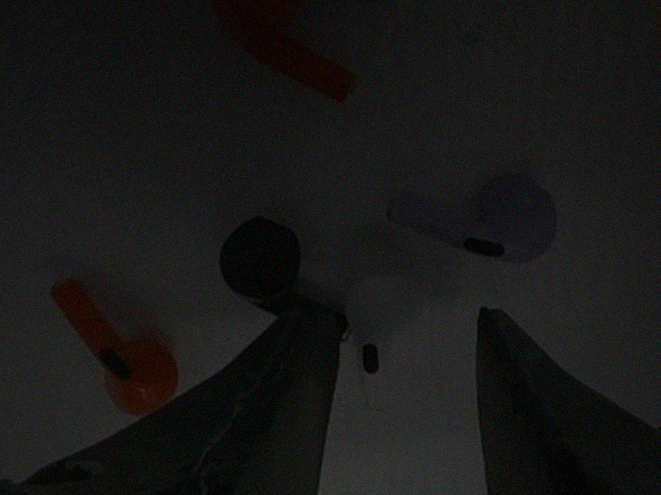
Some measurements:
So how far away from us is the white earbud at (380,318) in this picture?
roughly 167 millimeters
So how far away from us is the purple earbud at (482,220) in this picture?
roughly 153 millimeters
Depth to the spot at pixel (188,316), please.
roughly 167 millimeters
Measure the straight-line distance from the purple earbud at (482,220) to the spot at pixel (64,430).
roughly 103 millimeters
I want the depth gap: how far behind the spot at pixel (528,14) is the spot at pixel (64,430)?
roughly 36 millimeters
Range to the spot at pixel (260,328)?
roughly 168 millimeters
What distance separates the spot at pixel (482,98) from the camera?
roughly 149 millimeters
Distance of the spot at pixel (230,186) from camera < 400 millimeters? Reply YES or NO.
YES
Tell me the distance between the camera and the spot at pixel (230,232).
roughly 160 millimeters
